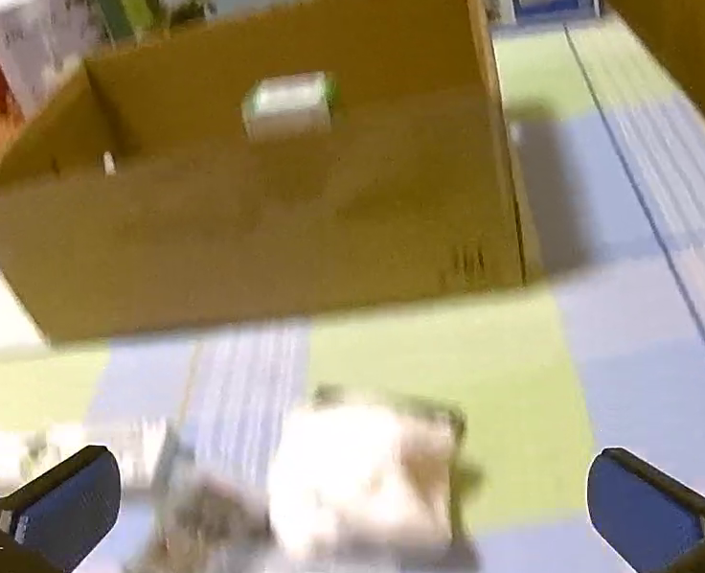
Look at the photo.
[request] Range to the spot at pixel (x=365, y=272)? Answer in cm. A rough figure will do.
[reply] 41 centimetres
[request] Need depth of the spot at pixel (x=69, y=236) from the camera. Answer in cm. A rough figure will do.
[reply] 41 centimetres
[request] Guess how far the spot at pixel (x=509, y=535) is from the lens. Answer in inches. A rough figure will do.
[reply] 12 inches
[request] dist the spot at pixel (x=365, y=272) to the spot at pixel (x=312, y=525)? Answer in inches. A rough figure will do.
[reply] 6 inches
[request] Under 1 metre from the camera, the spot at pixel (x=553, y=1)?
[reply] yes
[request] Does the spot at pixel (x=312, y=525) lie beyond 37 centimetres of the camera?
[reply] no
